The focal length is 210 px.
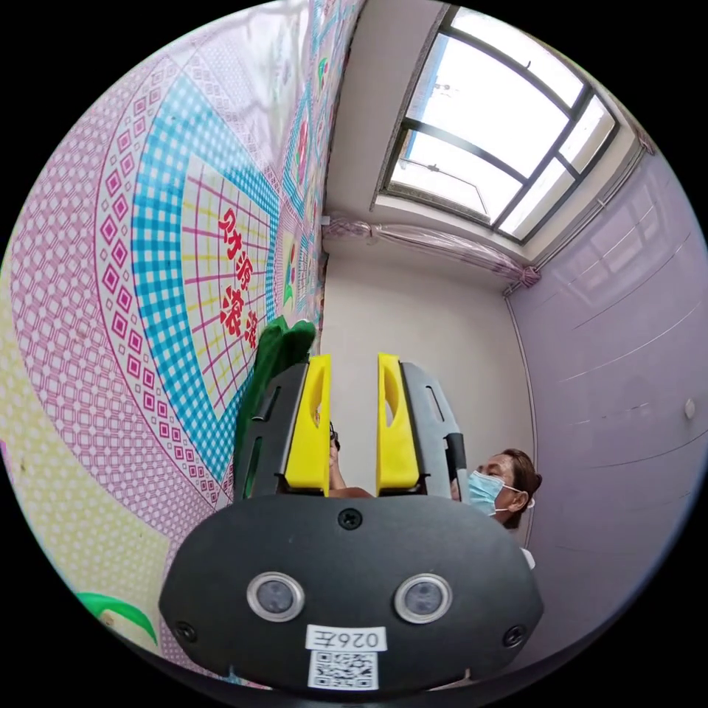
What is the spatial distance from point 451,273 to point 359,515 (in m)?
2.541

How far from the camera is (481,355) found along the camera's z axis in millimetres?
2017

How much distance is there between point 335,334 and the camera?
177.0 cm

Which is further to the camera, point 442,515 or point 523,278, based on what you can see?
point 523,278

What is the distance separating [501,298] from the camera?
2380 mm

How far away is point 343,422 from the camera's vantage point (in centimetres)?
159.5

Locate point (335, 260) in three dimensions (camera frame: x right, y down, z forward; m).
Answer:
(-0.233, -1.010, 1.979)

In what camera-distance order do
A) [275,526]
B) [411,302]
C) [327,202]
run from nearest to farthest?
[275,526] → [327,202] → [411,302]

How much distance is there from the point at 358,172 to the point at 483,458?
2.731 m

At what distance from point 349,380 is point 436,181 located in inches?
81.65

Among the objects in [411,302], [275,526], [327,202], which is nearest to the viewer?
[275,526]

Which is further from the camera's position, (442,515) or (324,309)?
(324,309)

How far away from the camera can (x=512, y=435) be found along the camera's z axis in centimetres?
184.7

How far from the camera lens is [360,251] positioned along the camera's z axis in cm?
191.8

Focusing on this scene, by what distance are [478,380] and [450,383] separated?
36.3cm

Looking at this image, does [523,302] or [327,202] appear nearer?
[327,202]

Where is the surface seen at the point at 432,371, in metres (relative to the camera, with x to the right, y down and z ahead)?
(0.671, 0.102, 1.827)

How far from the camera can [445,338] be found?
196.0cm

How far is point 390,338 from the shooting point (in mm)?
1841

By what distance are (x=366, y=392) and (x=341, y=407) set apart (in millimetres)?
230

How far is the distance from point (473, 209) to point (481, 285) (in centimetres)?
96.4

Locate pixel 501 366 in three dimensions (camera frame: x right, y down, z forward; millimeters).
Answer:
(1635, 78, 2053)

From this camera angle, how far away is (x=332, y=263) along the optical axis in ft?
6.440
